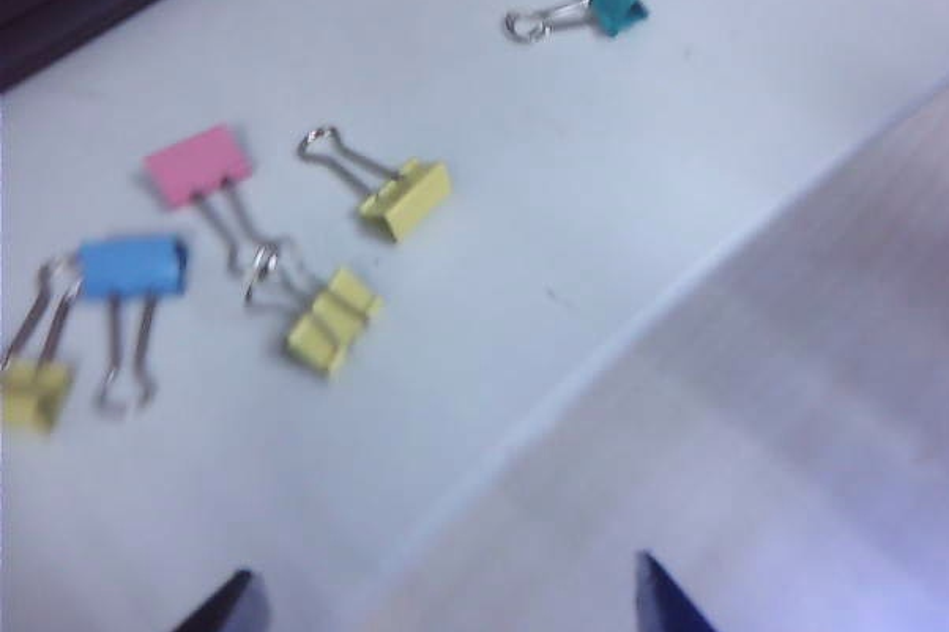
**Question:** how far forward along the tool axis is the yellow clips @ (37, 393) relative to the finger tips
Reply in plain English.
**Answer:** Moving straight along its axis, the tool tip reaches the level of the yellow clips @ (37, 393) after 8 centimeters.

**Question:** does the gripper's pointing line pass within 5 centimeters of the yellow clips @ (37, 393)
**Answer:** no

